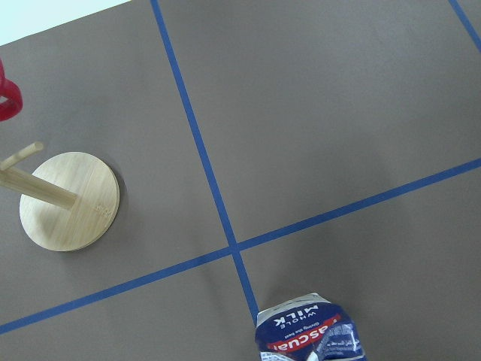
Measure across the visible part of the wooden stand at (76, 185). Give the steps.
Actual span: about 13.0 cm
Edges: (20, 216), (109, 168)
Span in the image = sqrt((109 - 20)^2 + (216 - 168)^2) = 101 px
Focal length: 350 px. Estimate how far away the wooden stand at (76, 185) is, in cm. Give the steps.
Distance = focal length * actual span / span in the image = 350 * 13.0 / 101 = 45.0 cm
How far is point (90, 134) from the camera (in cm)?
48.6
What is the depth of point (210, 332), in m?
0.41
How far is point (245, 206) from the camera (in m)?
0.44
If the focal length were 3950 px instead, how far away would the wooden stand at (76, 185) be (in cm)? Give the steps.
Distance = focal length * actual span / span in the image = 3950 * 13.0 / 101 = 508.4 cm
